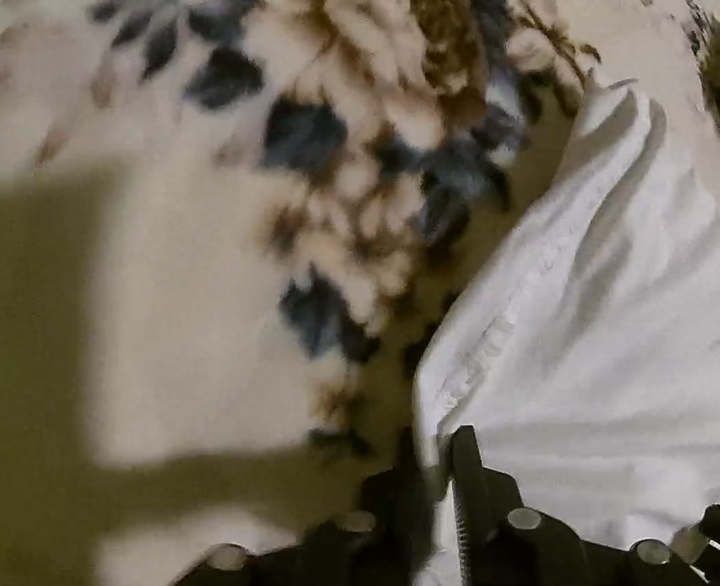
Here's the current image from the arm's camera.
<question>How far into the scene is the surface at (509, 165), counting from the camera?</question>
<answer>15.4 centimetres.</answer>
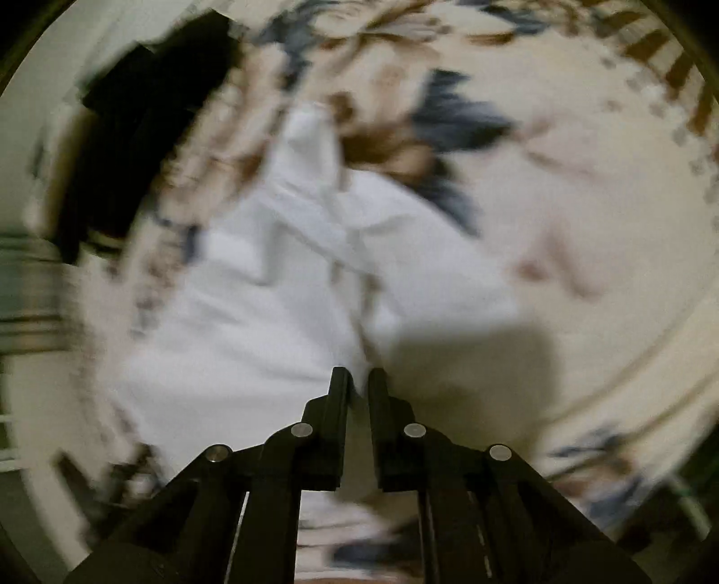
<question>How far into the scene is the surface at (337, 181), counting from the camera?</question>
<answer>13.5 centimetres.</answer>
